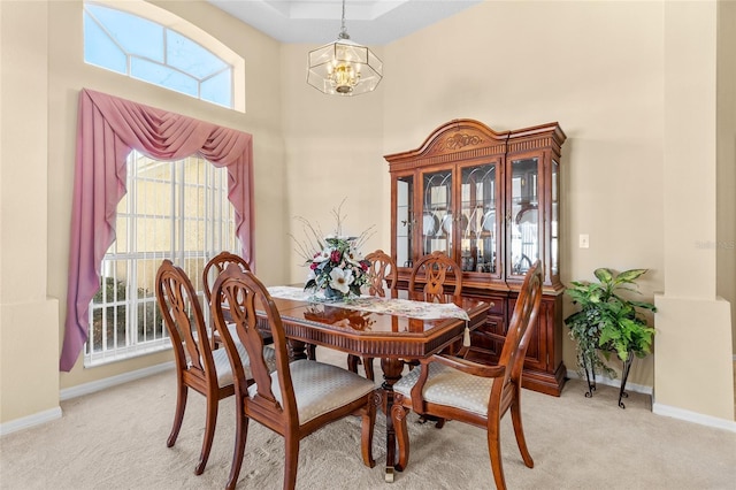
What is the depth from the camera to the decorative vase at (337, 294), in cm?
223.2
